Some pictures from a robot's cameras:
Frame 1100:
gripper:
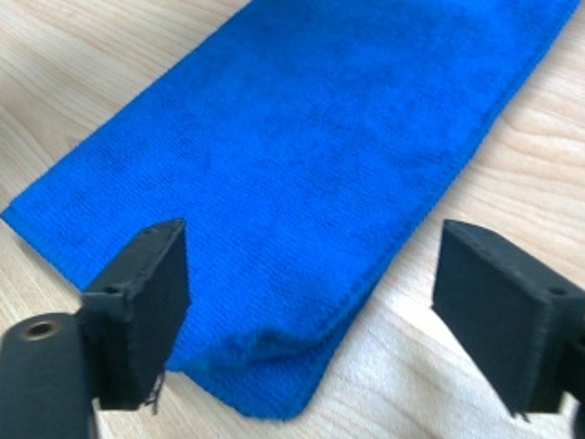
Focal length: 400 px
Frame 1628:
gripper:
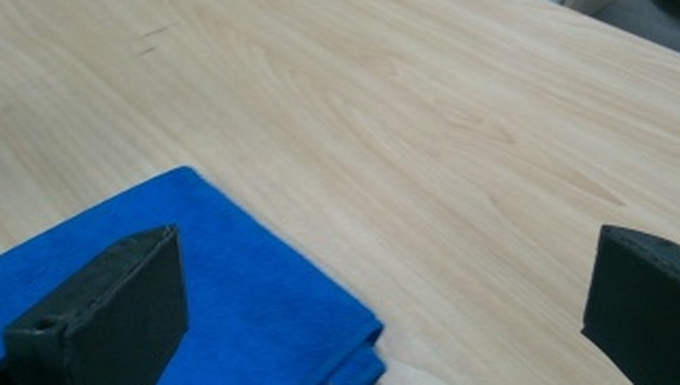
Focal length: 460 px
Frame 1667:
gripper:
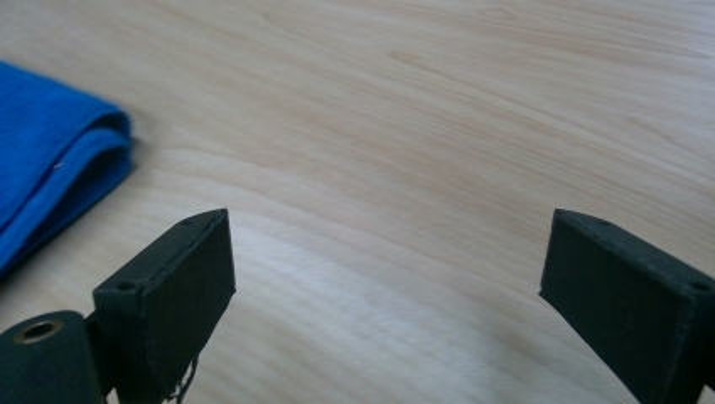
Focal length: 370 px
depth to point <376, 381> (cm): 11.4
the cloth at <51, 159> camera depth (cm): 14.7
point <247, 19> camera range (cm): 22.8
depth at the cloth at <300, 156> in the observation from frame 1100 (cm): 16.7
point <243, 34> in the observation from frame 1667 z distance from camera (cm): 21.9
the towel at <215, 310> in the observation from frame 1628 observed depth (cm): 18.7
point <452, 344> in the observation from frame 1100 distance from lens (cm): 12.8
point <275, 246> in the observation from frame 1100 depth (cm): 14.6
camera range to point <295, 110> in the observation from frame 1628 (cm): 30.7
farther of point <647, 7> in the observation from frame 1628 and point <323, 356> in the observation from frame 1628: point <647, 7> in the observation from frame 1628
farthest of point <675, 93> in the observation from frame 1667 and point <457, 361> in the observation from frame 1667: point <675, 93> in the observation from frame 1667
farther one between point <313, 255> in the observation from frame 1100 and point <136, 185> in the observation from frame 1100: point <136, 185> in the observation from frame 1100
